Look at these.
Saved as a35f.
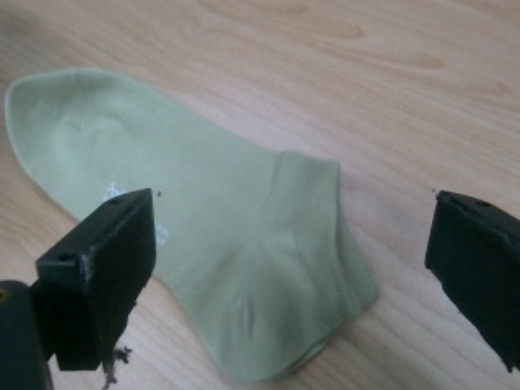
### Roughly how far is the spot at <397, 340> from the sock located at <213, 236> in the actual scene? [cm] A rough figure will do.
9

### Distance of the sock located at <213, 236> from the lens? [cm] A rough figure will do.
17

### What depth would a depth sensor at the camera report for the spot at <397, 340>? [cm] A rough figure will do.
14

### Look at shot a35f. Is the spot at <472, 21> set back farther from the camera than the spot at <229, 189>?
Yes

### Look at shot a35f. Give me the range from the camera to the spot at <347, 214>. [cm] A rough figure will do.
17

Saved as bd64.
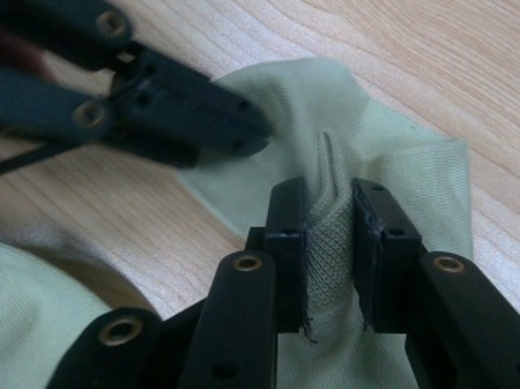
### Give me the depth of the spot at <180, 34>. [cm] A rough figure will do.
14

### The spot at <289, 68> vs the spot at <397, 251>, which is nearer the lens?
spot at <397, 251>

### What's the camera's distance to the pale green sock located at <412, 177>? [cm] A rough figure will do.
9

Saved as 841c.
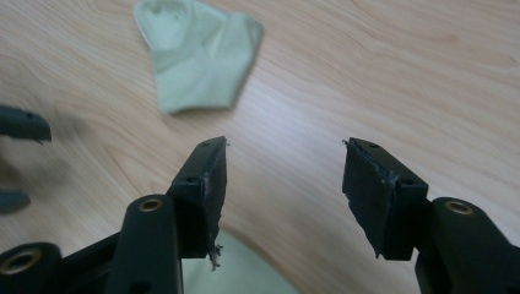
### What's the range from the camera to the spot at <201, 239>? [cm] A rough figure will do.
8

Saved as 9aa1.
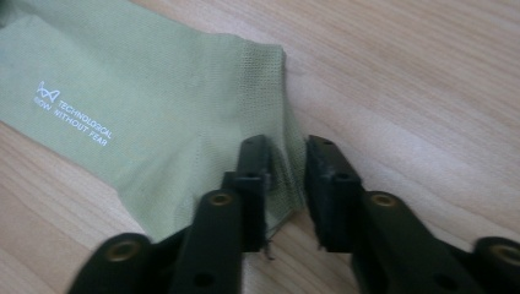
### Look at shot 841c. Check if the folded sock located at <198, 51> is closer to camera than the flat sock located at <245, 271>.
No

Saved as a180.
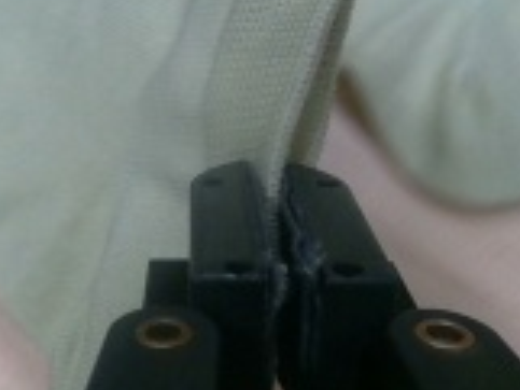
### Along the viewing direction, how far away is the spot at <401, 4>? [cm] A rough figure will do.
19

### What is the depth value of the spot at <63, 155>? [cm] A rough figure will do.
14

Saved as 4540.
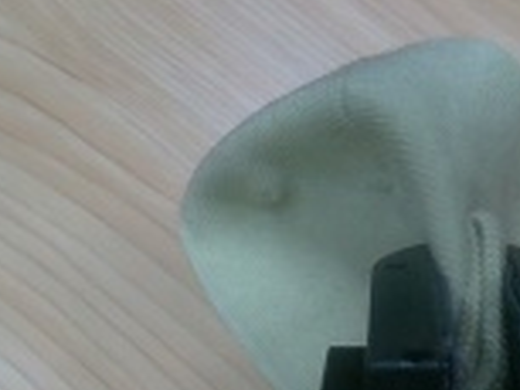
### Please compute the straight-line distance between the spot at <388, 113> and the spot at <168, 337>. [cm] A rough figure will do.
11

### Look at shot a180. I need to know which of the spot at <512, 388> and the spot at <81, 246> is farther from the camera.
spot at <81, 246>

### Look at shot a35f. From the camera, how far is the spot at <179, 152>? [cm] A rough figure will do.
19

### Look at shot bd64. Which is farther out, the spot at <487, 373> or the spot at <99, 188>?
spot at <99, 188>

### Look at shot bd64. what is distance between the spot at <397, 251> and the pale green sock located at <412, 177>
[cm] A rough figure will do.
3

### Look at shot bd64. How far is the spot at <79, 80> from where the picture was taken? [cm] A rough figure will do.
13

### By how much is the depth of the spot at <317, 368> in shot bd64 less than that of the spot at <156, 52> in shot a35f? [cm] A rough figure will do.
14

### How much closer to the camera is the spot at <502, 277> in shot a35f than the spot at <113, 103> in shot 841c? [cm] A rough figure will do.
14

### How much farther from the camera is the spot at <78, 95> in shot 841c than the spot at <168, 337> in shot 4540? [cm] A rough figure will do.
3

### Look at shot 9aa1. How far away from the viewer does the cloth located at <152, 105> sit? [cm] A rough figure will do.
13

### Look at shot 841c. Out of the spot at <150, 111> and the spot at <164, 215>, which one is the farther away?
spot at <150, 111>

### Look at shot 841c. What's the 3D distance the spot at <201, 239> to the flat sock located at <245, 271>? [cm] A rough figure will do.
9

